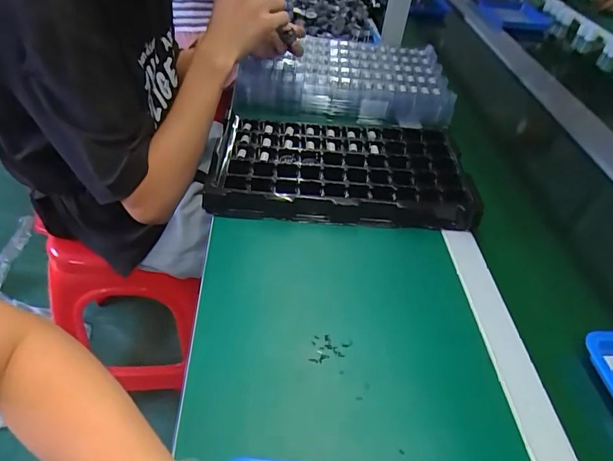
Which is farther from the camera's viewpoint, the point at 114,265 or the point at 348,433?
the point at 114,265

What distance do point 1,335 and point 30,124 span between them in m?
0.41

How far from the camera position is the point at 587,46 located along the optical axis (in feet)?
4.02

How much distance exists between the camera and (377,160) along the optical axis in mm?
627

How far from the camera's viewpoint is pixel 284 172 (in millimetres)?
585

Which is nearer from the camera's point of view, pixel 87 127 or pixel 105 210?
pixel 87 127

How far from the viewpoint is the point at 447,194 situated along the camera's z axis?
57.0 cm

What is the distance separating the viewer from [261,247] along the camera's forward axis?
52.9 centimetres

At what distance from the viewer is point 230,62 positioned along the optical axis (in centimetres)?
54.3

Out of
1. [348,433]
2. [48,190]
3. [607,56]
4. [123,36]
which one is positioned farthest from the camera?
[607,56]

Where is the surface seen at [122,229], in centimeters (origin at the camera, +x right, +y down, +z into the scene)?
(-29.5, -0.2, 69.1)

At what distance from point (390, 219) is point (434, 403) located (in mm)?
235

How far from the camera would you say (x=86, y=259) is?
782 millimetres

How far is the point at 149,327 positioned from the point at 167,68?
800 mm

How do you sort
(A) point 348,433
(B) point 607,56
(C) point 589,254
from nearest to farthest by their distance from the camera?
(A) point 348,433 → (B) point 607,56 → (C) point 589,254

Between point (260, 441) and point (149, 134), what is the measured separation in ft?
1.29

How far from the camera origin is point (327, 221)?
0.55m

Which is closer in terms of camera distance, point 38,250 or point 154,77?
point 154,77

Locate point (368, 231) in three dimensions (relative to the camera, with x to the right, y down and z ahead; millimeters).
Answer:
(80, 1, 553)

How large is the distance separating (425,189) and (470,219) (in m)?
0.07

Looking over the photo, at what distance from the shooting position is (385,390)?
0.40 meters

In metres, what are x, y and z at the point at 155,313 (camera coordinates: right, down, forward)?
(-0.437, 0.240, 1.248)

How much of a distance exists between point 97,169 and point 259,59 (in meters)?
0.34
